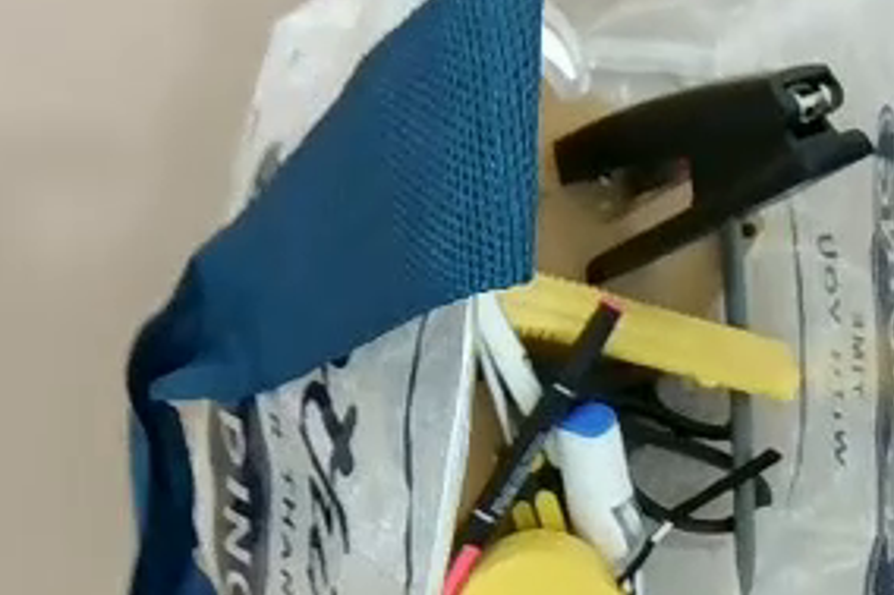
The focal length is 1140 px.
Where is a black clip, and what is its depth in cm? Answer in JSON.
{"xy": [744, 136], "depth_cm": 31.7}
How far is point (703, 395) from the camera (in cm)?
43.0
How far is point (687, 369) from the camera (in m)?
0.395
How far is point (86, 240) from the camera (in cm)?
38.3
